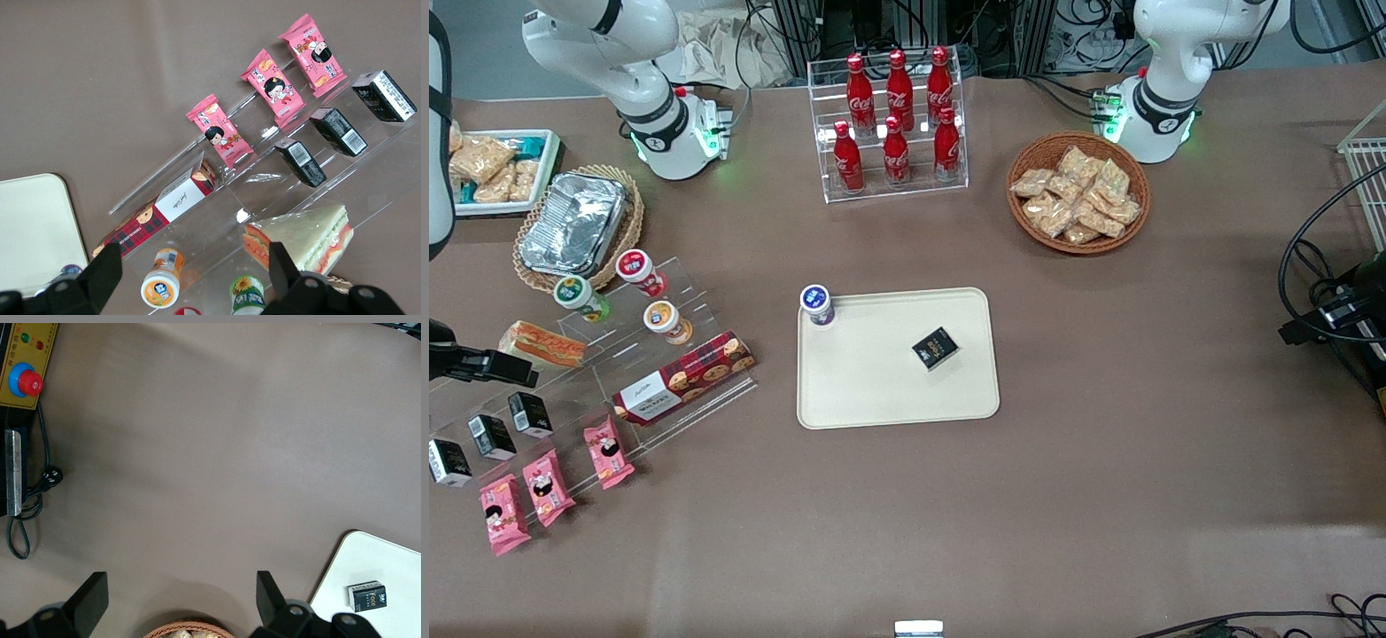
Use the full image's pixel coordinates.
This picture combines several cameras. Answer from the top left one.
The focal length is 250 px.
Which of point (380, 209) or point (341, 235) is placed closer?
point (341, 235)

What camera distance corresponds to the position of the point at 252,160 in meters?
0.50

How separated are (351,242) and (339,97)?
299 millimetres

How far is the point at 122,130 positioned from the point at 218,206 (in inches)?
9.67

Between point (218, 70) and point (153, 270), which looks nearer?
point (153, 270)

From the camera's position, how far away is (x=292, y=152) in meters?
0.35

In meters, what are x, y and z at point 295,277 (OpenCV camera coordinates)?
(0.034, 0.049, 0.104)

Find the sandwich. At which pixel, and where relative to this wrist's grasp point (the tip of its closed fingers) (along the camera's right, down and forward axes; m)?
(302,237), offset (0.114, 0.040, 0.139)

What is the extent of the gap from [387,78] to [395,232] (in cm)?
34.9

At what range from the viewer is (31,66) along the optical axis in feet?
1.59

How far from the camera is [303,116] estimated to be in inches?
18.90

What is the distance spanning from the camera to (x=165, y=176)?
51.3cm

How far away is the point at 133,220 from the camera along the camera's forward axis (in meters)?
0.41

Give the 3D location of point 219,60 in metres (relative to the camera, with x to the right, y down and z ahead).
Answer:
(0.011, -0.182, 0.471)

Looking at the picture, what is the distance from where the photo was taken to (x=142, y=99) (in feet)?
1.60

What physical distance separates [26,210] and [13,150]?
13.1cm

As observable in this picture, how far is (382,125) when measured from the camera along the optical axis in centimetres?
48.0

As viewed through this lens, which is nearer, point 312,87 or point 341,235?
point 341,235
